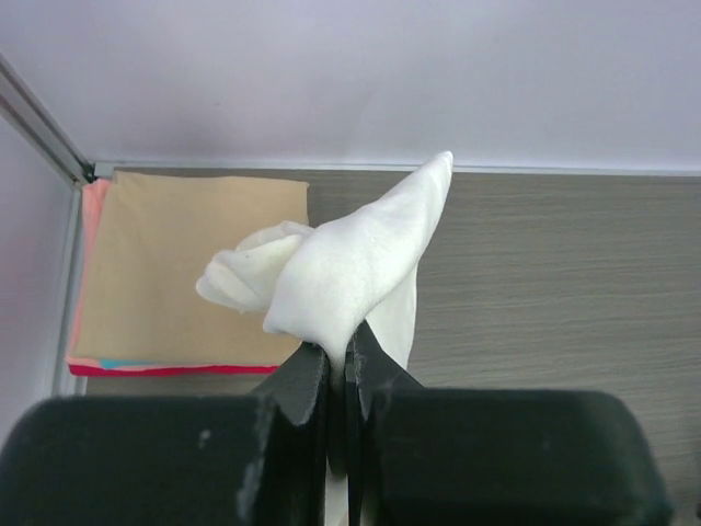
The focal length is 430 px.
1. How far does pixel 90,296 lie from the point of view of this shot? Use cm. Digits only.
44.1
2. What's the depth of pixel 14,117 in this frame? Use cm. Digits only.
46.2
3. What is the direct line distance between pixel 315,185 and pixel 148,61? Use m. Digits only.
0.261
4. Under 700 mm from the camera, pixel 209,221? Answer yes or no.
yes
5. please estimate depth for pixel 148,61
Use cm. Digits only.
43.9
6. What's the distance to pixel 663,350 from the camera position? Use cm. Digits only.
60.7
